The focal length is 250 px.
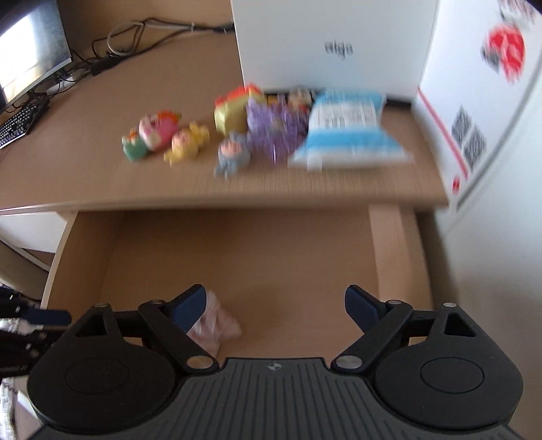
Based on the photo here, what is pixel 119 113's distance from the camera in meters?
0.32

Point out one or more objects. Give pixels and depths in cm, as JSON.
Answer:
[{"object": "worktop", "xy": [85, 162], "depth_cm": 26.7}, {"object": "blue-white packet", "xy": [349, 132], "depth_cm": 19.2}]

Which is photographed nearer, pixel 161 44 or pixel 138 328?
pixel 138 328

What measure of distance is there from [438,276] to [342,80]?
0.24 m

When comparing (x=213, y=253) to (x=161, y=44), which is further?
(x=161, y=44)

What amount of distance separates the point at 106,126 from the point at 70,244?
0.622 ft

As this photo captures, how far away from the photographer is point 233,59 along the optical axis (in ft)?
1.27

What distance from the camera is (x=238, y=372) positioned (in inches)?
2.09

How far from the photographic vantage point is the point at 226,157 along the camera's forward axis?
0.697ft

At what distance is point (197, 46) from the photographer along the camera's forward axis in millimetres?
452

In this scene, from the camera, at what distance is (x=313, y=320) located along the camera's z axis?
10.76 inches

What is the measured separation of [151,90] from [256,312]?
39.8 cm

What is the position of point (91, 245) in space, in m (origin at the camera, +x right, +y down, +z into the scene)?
(-0.263, 0.019, 0.290)

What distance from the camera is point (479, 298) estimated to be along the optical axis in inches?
6.23

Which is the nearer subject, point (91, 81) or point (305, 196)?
point (305, 196)

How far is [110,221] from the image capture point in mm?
331

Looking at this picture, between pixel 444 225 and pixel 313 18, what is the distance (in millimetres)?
253

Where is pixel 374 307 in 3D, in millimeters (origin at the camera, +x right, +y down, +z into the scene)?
(42, 32, 98)
